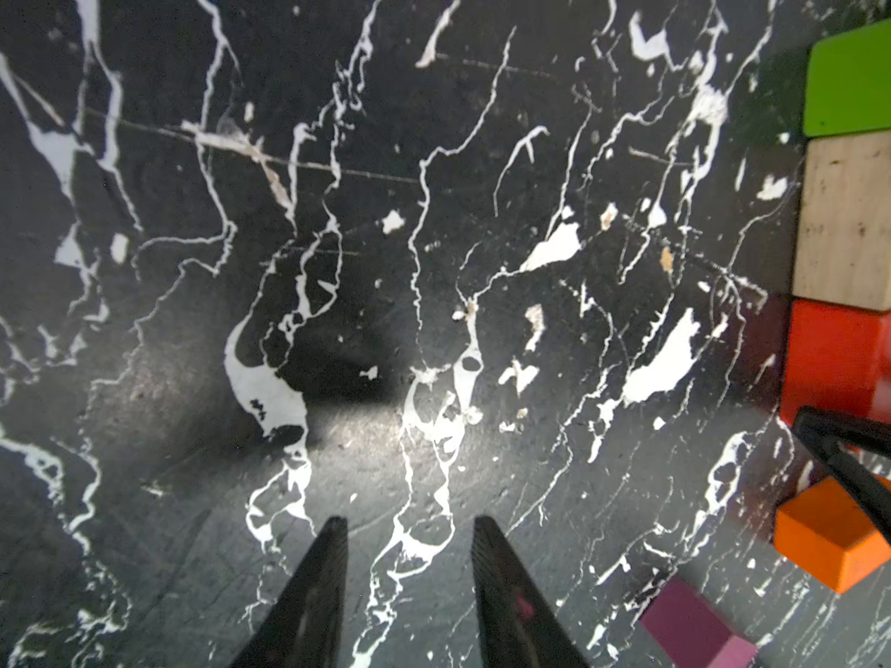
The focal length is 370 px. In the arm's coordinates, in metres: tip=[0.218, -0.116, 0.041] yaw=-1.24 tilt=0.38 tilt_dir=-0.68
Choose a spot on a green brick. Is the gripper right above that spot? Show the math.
Green brick: pixel (853, 84)
Where the gripper would land: (384, 465)
Error right in the picture ≈ 0.159 m
Error up in the picture ≈ 0.114 m
Picture right, in the arm's axes = (cos(yaw), sin(yaw)) = (cos(-1.24), sin(-1.24)) = (0.325, -0.946)
Picture up, in the arm's axes = (-sin(yaw), cos(yaw)) = (0.946, 0.325)
Move = error right · picture right + error up · picture up = 0.159 · (0.325, -0.946) + 0.114 · (0.946, 0.325) = (0.160, -0.113) m
New position = tip + move = (0.218, -0.116) + (0.160, -0.113) = (0.378, -0.229) m
Distance to move = √(0.160² + (-0.113)²) = 0.196 m
Lined up (within 0.02 m)? 0.196 ≥ 0.02, so no
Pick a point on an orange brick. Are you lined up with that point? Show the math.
Orange brick: pixel (827, 536)
Where the gripper would land: (384, 465)
Error right in the picture ≈ 0.218 m
Error up in the picture ≈ -0.070 m
Picture right, in the arm's axes = (cos(yaw), sin(yaw)) = (cos(-1.24), sin(-1.24)) = (0.325, -0.946)
Picture up, in the arm's axes = (-sin(yaw), cos(yaw)) = (0.946, 0.325)
Move = error right · picture right + error up · picture up = 0.218 · (0.325, -0.946) + (-0.070) · (0.946, 0.325) = (0.005, -0.229) m
New position = tip + move = (0.218, -0.116) + (0.005, -0.229) = (0.223, -0.345) m
Distance to move = √(0.005² + (-0.229)²) = 0.229 m
Lined up (within 0.02 m)? 0.229 ≥ 0.02, so no
